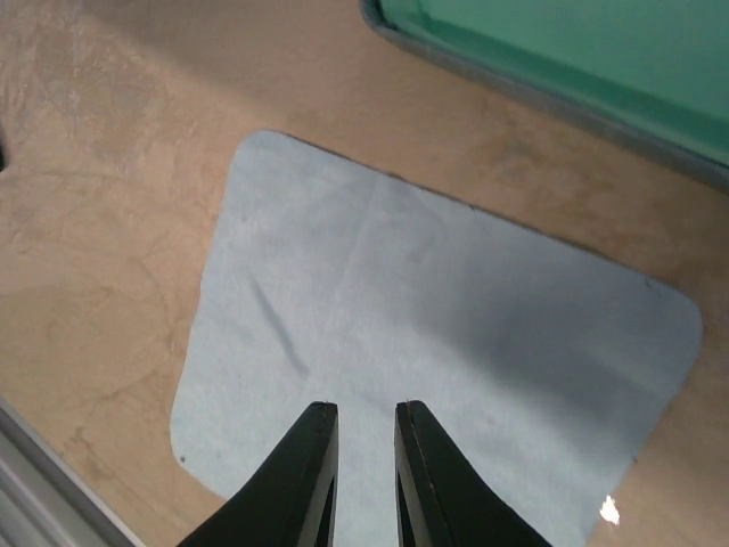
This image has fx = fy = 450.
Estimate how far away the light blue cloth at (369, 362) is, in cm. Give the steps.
True span ~ 14.1 cm
Endpoints: (200, 297), (630, 463)
Span in the image = sqrt((630 - 200)**2 + (463 - 297)**2) = 461 px
Depth = focal length * true span / span in the image = 450 * 14.1 / 461 = 13.8 cm
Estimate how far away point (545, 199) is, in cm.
11.1
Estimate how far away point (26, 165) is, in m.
0.194
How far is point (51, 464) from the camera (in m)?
0.236
